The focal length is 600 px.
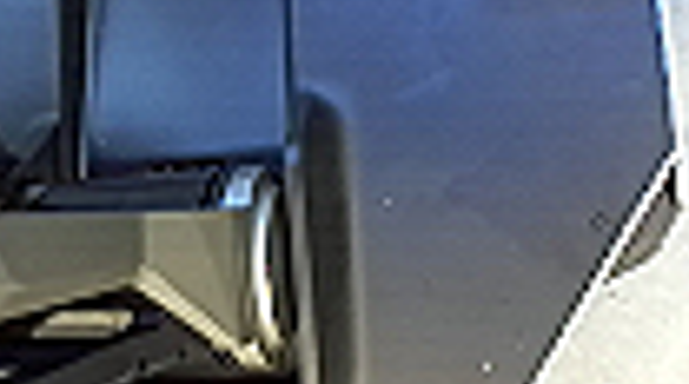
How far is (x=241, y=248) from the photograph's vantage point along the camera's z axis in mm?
325

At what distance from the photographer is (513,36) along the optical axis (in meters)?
0.39

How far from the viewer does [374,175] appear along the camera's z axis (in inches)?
15.36

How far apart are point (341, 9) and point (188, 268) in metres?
0.21

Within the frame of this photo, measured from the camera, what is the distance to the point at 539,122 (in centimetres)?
38.1

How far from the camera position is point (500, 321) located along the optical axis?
0.38 m

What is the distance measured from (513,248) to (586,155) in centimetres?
7.0

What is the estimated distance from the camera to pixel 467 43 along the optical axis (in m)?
0.39

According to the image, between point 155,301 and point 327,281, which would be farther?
point 327,281

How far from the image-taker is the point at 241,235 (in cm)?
32.5

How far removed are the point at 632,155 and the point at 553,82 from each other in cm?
6.2

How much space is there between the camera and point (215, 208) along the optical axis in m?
0.33

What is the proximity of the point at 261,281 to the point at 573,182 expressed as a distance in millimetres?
195

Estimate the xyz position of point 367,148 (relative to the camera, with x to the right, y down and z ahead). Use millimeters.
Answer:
(14, -28, 392)

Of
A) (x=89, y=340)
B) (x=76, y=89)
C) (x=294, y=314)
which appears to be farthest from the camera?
(x=76, y=89)

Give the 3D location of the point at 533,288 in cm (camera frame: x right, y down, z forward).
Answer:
(11.2, 5.8, 37.8)

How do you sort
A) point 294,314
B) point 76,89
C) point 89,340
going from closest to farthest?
point 89,340 < point 294,314 < point 76,89

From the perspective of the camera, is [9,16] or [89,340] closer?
[89,340]

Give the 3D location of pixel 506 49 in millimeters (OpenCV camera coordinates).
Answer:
(99, -89, 385)

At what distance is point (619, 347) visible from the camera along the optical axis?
2.173 ft

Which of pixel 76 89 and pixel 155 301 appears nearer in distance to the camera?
pixel 155 301

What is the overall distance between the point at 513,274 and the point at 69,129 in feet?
1.12

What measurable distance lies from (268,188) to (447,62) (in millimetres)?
141
